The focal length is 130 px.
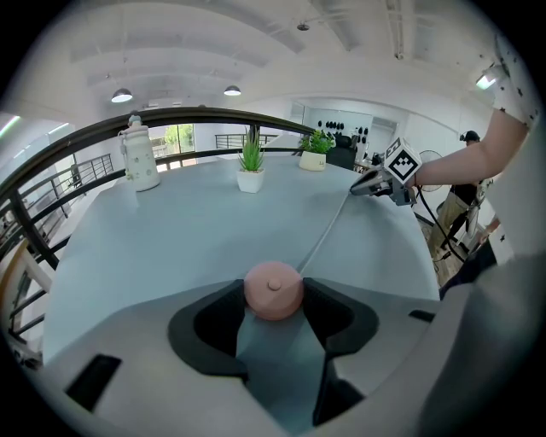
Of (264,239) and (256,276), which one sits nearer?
(256,276)

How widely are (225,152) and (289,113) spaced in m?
4.24

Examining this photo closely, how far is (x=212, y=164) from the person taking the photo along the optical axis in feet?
1.66

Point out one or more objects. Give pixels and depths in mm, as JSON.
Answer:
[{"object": "round pink tape measure", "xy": [273, 291], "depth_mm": 94}]

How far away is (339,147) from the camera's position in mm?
1394

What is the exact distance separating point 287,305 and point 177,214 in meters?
0.21

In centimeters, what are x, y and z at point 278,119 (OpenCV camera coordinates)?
(3.3, -72.0, 79.9)

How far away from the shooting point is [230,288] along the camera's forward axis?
78 mm

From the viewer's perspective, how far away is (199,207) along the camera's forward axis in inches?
8.28

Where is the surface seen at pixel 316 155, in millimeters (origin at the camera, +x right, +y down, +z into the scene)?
(181, -271, 510)

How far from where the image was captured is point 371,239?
0.18m

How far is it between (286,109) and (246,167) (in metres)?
4.80

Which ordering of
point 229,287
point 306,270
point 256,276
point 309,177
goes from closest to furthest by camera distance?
point 229,287
point 256,276
point 306,270
point 309,177

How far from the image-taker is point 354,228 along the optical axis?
200 millimetres

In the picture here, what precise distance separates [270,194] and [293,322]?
0.24 m

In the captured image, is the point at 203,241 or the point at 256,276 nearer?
the point at 256,276

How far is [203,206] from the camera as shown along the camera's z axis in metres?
0.22

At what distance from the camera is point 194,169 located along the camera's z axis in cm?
42.7
